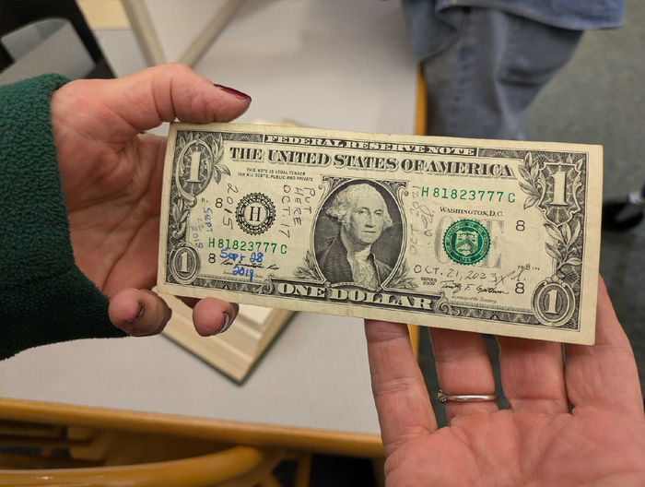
Is the silver ring on finger the larger one, or is the worn dollar bill near (x=386, y=227)?
=> the worn dollar bill
How far does the silver ring on finger lie from the point of view of this shot (inches)? No need to be exact.
=> 7in
